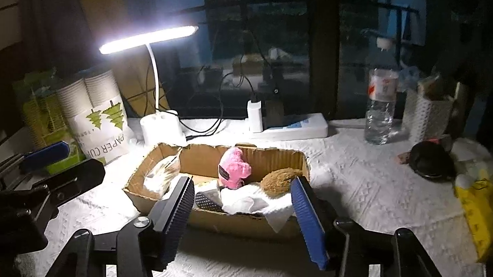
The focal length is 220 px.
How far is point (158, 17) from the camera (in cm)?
53.7
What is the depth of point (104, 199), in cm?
33.8
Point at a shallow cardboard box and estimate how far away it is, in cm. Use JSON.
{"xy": [232, 226], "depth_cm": 24.8}
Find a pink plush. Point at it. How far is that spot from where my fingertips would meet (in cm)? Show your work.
Where the fingertips would meet: pixel (244, 182), depth ~ 12.9 cm
Pink plush: pixel (233, 168), depth ~ 31.7 cm
Ahead = object depth - fingertip depth = 31.7 - 12.9 = 18.8 cm
Right of the fingertips ~ -1.4 cm
Down from the fingertips ~ 3.0 cm
Straight-line distance = sqrt(ahead**2 + right**2 + down**2) = sqrt(18.8**2 + (-1.4)**2 + 3.0**2) = 19.1 cm
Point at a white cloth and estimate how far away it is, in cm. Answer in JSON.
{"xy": [260, 205], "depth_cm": 21.9}
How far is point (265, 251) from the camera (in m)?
0.247
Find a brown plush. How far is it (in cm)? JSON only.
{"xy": [279, 177], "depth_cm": 27.6}
